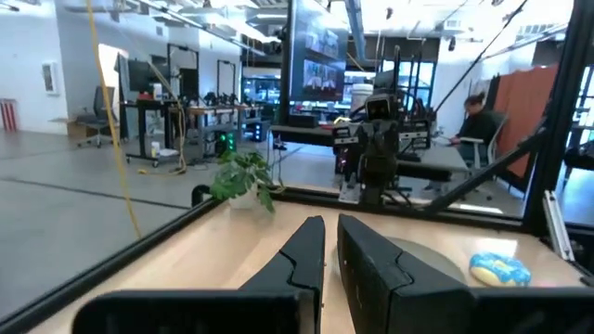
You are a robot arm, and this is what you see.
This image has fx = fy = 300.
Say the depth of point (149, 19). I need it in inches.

I'd estimate 186.6 in.

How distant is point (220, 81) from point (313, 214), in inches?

Approximately 190.6 in.

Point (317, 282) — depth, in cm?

Maybe 6.1 cm.

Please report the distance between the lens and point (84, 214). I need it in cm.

Around 245.5 cm.

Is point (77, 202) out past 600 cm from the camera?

no

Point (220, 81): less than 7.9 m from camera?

yes

